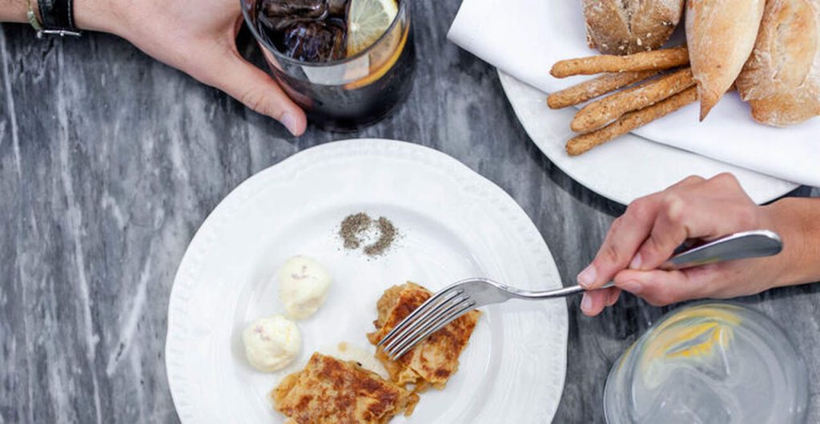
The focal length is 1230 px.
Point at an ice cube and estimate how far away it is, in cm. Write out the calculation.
Location: (315, 41)
Endpoints: (283, 43), (343, 38)
Size in pixels = sqrt((343 - 283)^2 + (43 - 38)^2) = 60 px
Actual size: about 3.1 cm
Depth = focal length * actual size / size in pixels = 1230 * 3.1 / 60 = 63.5 cm
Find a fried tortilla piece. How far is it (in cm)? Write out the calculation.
Location: (428, 351)
Endpoints: (385, 290), (448, 379)
Size in pixels = sqrt((448 - 385)^2 + (379 - 290)^2) = 109 px
Actual size: about 5.6 cm
Depth = focal length * actual size / size in pixels = 1230 * 5.6 / 109 = 63.2 cm
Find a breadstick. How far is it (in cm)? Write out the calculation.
Location: (621, 62)
Endpoints: (549, 72), (687, 56)
Size in pixels = sqrt((687 - 549)^2 + (72 - 56)^2) = 139 px
Actual size: about 7.1 cm
Depth = focal length * actual size / size in pixels = 1230 * 7.1 / 139 = 62.8 cm
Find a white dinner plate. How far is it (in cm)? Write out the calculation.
Location: (624, 154)
Endpoints: (520, 122), (796, 186)
Size in pixels = sqrt((796 - 520)^2 + (186 - 122)^2) = 283 px
Actual size: about 14.8 cm
Depth = focal length * actual size / size in pixels = 1230 * 14.8 / 283 = 64.3 cm
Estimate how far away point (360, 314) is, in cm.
66.0
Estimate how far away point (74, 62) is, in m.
0.70
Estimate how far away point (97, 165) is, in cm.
69.3
